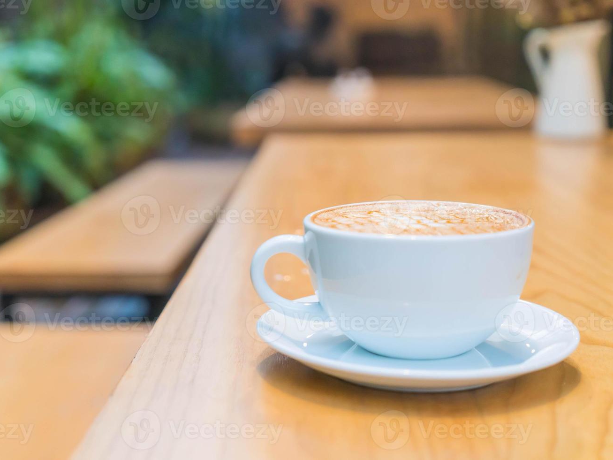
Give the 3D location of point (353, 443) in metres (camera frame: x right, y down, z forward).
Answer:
(0.02, 0.10, 0.32)

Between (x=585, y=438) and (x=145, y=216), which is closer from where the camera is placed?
(x=585, y=438)

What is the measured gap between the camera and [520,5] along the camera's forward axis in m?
2.05

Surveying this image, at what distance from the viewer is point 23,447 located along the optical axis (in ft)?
2.64

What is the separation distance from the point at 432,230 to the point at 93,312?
2.35 m

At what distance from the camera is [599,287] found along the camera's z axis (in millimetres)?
559

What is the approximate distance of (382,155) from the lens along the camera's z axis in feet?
4.59

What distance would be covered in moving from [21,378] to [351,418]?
2.48ft

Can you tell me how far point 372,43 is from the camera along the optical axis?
5.21 metres

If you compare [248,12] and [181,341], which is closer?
[181,341]

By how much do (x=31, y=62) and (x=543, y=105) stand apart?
2.74 meters

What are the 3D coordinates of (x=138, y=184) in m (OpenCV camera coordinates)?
(-0.58, -0.15, 2.40)

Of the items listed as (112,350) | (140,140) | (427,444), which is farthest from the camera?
(140,140)

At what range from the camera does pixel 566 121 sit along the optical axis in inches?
60.5

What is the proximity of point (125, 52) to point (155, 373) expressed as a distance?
4.39 metres

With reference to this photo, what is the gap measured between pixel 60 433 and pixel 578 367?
0.64 m

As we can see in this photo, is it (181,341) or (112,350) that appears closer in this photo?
(181,341)

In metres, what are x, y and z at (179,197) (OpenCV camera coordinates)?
(-0.39, -0.10, 2.18)

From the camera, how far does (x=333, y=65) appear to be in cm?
522

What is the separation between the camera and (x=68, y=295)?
1.42 m

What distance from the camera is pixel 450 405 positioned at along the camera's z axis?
0.35m

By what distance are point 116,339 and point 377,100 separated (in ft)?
5.67

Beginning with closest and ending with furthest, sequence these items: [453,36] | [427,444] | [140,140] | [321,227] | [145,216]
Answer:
[427,444]
[321,227]
[145,216]
[140,140]
[453,36]
